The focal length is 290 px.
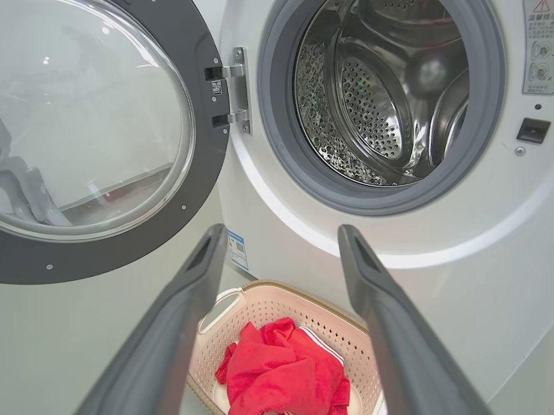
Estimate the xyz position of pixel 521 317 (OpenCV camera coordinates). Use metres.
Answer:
(0.277, 0.125, 0.318)

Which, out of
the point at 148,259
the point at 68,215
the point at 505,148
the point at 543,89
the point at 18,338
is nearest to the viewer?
the point at 543,89

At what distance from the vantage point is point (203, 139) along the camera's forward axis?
433mm

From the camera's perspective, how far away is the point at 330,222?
0.466 metres

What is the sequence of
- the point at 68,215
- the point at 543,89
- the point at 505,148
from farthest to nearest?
the point at 68,215
the point at 505,148
the point at 543,89

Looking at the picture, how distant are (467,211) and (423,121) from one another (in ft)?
1.259

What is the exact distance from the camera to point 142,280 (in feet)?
2.338

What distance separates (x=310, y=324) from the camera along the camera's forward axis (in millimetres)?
504

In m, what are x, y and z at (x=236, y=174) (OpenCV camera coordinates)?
(-0.077, -0.063, 0.544)

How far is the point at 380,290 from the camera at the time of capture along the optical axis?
75mm

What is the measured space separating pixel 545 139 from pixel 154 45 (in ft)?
1.374

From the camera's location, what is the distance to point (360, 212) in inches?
16.31

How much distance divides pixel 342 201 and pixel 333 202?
1.7 cm

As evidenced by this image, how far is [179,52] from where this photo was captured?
36.5 centimetres

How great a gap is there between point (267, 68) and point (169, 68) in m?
0.140

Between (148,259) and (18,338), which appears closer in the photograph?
(18,338)

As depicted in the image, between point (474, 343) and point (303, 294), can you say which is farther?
point (303, 294)

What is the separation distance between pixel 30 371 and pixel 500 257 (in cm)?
78.2

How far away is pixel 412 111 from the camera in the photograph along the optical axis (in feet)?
2.100

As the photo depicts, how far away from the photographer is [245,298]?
1.670ft

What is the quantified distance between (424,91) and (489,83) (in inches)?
15.40

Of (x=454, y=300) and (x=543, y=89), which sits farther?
(x=454, y=300)

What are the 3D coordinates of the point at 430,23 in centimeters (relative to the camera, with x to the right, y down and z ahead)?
(29.0, -34.8, 53.0)
